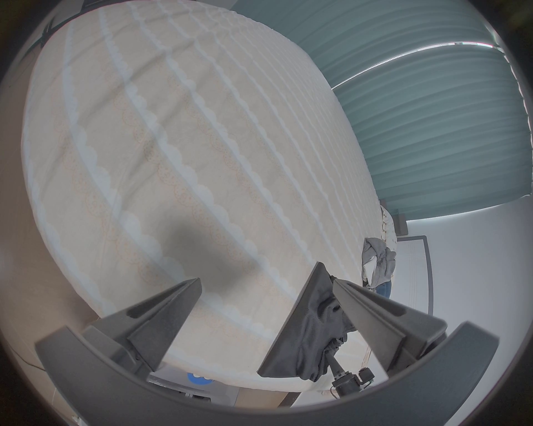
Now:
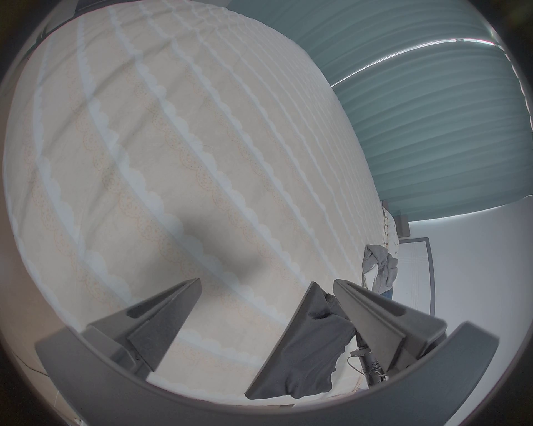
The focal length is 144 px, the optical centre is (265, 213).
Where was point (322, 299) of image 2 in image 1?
[327, 280]
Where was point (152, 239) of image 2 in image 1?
[187, 205]
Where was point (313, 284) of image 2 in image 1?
[318, 264]
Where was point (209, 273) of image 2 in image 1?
[233, 240]
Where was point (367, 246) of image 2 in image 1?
[366, 239]
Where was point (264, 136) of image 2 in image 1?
[275, 130]
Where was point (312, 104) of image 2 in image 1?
[315, 105]
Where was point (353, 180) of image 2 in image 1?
[353, 176]
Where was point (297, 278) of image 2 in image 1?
[305, 255]
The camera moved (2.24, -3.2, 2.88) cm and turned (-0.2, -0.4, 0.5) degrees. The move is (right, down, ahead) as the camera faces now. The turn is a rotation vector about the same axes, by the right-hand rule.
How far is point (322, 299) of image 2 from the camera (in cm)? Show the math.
Match in image 1: (327, 280)
Lens distortion: too large to triangulate
Estimated depth ≈ 24.2 cm
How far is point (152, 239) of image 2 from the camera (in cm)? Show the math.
Match in image 1: (187, 205)
Lens distortion: too large to triangulate
Estimated depth ≈ 11.0 cm
